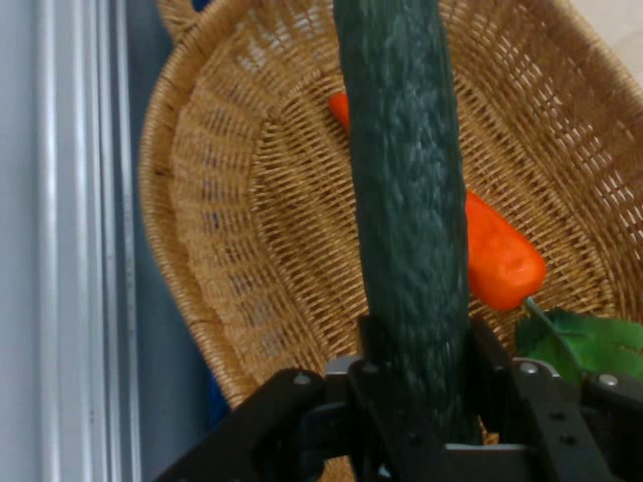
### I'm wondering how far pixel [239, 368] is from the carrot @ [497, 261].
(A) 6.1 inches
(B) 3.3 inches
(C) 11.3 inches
A

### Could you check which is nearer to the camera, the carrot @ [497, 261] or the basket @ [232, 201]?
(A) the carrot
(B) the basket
A

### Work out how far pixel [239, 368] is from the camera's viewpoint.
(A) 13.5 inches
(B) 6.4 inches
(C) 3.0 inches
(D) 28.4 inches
A

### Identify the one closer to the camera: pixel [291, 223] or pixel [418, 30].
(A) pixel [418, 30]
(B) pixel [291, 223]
A

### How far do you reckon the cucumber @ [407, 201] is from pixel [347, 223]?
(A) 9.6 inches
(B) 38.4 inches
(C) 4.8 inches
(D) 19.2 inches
A

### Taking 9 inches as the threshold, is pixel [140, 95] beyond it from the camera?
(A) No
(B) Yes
B

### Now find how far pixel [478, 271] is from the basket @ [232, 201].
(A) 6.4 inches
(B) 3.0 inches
A

